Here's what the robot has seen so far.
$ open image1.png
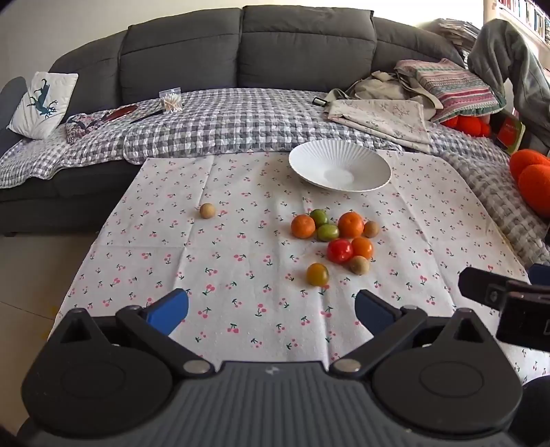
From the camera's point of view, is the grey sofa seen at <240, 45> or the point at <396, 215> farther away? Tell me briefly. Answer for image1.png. That would be the grey sofa seen at <240, 45>.
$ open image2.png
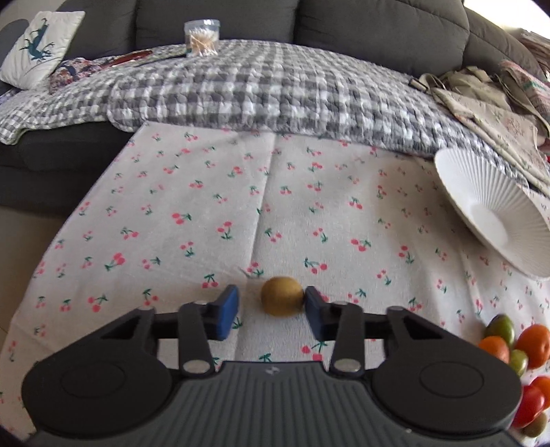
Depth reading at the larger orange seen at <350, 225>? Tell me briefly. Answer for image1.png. 381 millimeters, roughly.
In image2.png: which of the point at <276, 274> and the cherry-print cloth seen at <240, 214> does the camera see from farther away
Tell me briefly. It's the cherry-print cloth seen at <240, 214>.
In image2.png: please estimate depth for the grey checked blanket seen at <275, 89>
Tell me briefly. It's roughly 303 millimeters from the lens.
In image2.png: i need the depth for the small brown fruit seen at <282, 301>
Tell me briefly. 151 millimeters.
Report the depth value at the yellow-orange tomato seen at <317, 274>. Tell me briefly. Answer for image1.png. I'd say 327 millimeters.
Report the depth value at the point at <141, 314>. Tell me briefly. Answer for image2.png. 87 millimeters.
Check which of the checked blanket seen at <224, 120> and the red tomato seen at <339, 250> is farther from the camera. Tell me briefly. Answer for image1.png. The checked blanket is the more distant one.
